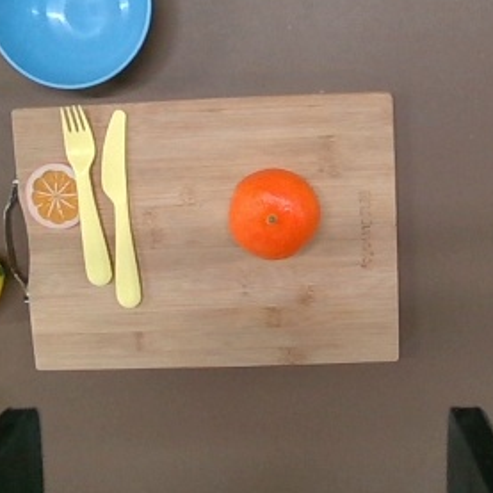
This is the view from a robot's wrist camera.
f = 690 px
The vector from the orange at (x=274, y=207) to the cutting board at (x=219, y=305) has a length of 125 mm.
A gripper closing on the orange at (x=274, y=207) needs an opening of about 71 mm.
